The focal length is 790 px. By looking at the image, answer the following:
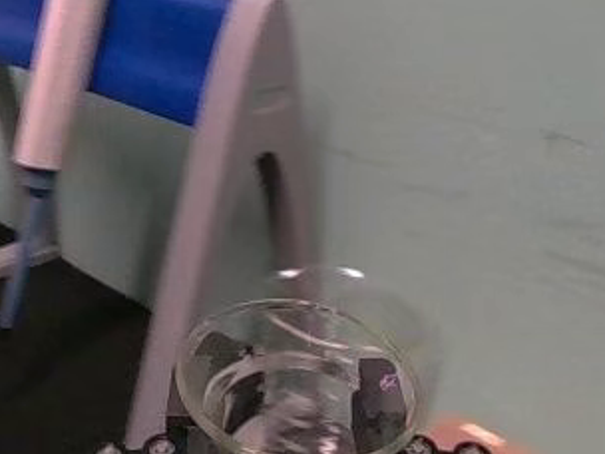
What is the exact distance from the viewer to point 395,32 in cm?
43.3

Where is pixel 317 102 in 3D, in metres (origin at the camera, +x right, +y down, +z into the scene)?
(0.009, -0.077, 0.477)

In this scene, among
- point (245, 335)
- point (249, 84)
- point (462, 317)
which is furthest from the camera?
point (462, 317)

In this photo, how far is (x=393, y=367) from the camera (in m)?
0.163

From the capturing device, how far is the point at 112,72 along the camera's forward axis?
0.425m

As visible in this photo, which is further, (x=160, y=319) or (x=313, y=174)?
(x=313, y=174)

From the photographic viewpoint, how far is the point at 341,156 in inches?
18.81

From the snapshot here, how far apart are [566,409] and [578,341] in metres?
0.040

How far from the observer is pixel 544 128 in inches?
15.65

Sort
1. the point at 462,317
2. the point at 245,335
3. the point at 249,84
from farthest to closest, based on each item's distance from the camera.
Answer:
the point at 462,317
the point at 249,84
the point at 245,335

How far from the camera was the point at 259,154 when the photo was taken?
16.37 inches

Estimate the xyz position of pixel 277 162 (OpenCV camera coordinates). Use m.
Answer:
(-0.014, -0.035, 0.417)

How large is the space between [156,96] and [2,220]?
39.7 centimetres

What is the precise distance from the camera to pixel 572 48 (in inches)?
14.88

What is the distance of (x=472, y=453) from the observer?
0.493ft

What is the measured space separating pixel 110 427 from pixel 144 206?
0.179 m

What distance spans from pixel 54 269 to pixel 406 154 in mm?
355

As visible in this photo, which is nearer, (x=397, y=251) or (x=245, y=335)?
(x=245, y=335)

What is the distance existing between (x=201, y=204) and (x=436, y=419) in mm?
204

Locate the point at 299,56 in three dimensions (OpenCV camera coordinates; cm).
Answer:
(-0.2, -10.5, 47.7)

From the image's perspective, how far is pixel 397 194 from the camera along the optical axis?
46.1cm

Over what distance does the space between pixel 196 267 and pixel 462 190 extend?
152 millimetres
